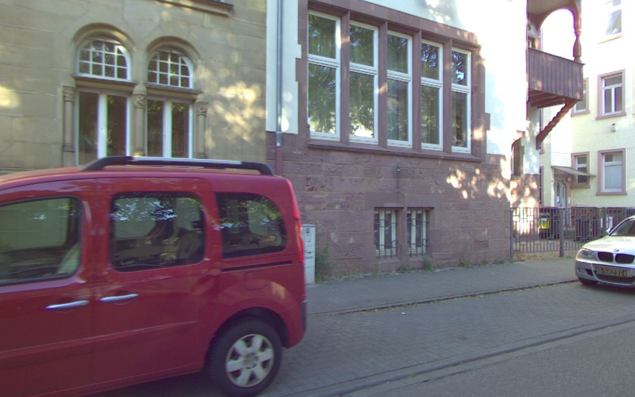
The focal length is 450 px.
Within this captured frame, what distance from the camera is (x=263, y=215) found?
380 centimetres

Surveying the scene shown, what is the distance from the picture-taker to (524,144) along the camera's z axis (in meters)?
17.9

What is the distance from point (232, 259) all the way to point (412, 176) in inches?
272

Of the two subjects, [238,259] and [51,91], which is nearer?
[238,259]

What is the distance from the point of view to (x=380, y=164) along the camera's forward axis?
937 centimetres

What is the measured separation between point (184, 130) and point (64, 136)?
5.94 ft

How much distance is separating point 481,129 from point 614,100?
1801 cm

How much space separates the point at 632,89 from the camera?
23.9 meters

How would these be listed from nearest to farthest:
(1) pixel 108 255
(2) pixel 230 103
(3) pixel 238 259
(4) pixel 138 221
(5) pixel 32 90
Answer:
(1) pixel 108 255 → (4) pixel 138 221 → (3) pixel 238 259 → (5) pixel 32 90 → (2) pixel 230 103

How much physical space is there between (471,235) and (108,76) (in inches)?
332

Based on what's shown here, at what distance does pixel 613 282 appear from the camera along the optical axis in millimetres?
8496

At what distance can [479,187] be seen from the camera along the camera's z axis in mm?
11061

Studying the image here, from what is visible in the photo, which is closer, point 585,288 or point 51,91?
point 51,91

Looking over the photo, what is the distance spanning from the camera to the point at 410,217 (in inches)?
398

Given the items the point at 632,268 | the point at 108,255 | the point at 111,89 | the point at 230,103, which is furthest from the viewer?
the point at 632,268

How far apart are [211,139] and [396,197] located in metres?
4.17

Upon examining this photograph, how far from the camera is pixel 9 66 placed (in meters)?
5.90

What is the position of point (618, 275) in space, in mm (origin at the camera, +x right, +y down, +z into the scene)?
(5396, 1341, 8417)

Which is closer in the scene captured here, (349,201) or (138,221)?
(138,221)

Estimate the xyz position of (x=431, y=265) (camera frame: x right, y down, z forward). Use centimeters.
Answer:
(248, 142, 1011)

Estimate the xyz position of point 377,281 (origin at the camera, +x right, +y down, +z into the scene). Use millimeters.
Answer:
(1101, 1480, 8425)

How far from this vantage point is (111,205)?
3165mm

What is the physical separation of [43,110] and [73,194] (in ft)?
12.8
